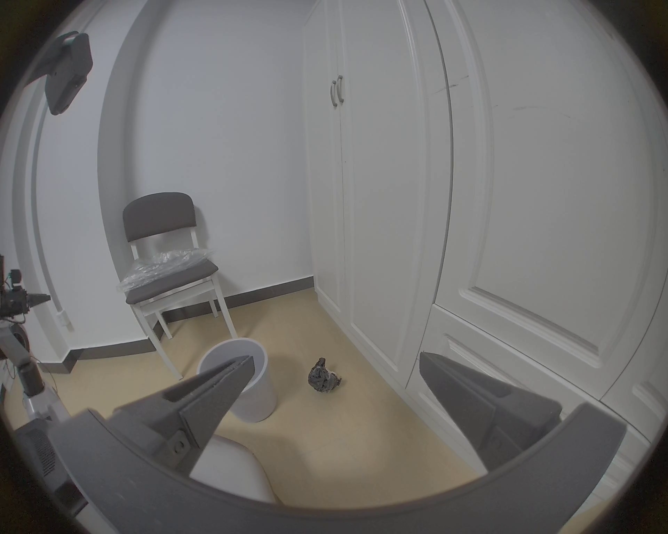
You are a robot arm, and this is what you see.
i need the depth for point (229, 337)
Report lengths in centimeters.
87.7 centimeters
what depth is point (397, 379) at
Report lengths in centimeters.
54.0 centimeters
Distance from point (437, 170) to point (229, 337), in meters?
1.128 meters
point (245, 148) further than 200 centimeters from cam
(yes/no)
no
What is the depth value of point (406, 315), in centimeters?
45.8 centimeters
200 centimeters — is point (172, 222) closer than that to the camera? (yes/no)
yes
